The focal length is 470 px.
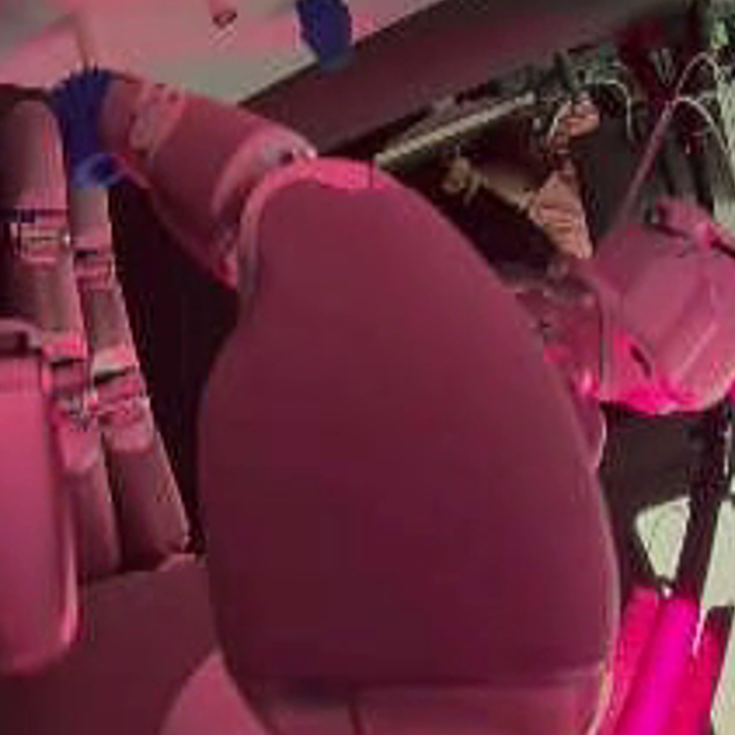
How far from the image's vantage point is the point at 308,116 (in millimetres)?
381

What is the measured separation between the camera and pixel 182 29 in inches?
5.77

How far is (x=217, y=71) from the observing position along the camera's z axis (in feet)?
0.66

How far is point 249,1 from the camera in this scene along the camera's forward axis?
151mm
